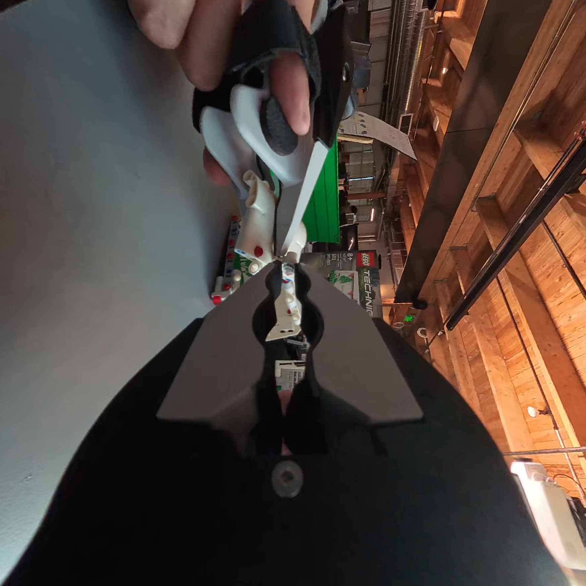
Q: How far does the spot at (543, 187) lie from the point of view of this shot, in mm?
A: 2895 millimetres.
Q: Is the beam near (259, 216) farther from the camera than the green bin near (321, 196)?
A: No.
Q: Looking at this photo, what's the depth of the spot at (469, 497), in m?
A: 0.050 metres.
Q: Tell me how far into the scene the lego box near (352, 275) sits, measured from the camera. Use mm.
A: 622 millimetres.
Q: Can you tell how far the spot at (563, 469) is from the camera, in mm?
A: 3201 millimetres.
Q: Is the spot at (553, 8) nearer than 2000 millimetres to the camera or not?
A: No.
